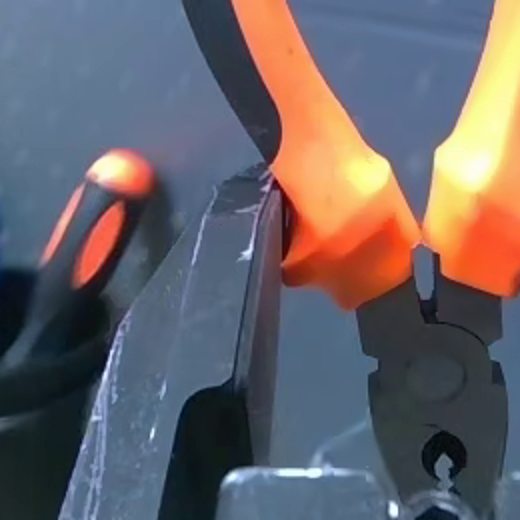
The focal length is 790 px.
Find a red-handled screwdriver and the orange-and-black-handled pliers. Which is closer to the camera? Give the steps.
Red-handled screwdriver: pixel (93, 233), depth ≈ 27.6 cm
Orange-and-black-handled pliers: pixel (493, 227), depth ≈ 12.5 cm
Compare the depths: 12.5 < 27.6
Answer: orange-and-black-handled pliers
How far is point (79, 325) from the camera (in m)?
0.279
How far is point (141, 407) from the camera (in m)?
0.087
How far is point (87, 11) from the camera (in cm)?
29.1
